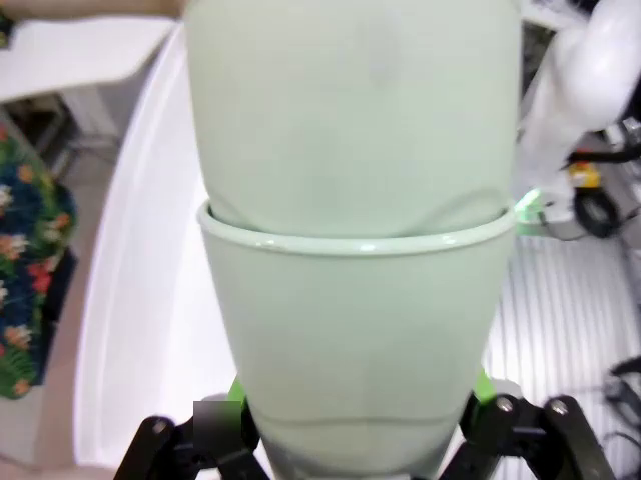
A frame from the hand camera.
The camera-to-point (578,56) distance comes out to 0.387 m.
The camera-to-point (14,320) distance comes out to 0.403 m.
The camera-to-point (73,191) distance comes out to 1.609 m.
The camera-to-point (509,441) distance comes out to 0.083 m.
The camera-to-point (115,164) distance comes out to 1.704 m.
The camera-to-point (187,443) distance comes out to 0.088 m.
